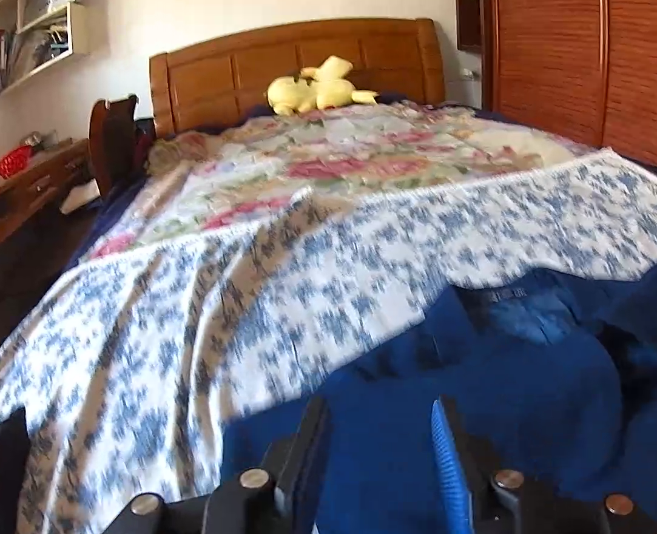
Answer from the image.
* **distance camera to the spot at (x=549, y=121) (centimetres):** 118.3
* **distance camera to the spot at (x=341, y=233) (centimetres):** 59.1
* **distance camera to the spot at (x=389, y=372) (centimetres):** 29.4
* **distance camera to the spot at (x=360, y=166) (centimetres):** 96.0
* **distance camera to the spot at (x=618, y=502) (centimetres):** 4.9
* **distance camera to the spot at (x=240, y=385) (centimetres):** 33.3
